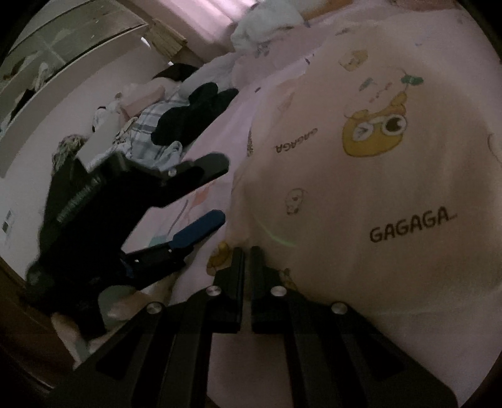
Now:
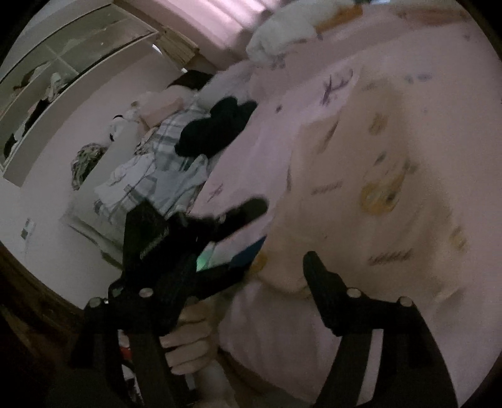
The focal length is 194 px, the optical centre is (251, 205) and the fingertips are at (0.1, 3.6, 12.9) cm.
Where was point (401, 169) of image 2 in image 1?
[398, 84]
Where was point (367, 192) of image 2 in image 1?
[353, 127]
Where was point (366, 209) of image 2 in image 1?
[354, 152]
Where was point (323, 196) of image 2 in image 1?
[292, 150]
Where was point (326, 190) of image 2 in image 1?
[296, 143]
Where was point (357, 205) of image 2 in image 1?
[340, 149]
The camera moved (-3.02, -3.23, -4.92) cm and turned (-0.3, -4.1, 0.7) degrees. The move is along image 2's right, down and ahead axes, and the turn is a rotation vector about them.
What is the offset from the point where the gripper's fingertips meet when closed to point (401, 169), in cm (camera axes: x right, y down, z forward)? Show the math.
In image 1: (398, 84)
Lens distortion: too large to triangulate
Depth ≈ 10.9 cm
Right of the camera ≈ 11.0 cm
Down from the camera ≈ -2.6 cm
From the fingertips = (right, down, depth) - fingertips = (11.0, -2.6, 10.9) - (0.1, 3.6, 12.9) = (10.9, -6.2, -2.0) cm
Between the fingers? no
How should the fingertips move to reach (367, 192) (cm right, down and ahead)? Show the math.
In image 1: (353, 127)
Lens distortion: too large to triangulate
Depth ≈ 12.8 cm
Right of the camera ≈ 8.9 cm
Down from the camera ≈ -1.0 cm
From the fingertips = (right, down, depth) - fingertips = (8.9, -1.0, 12.8) - (0.1, 3.6, 12.9) = (8.8, -4.6, -0.1) cm
Between the fingers? no
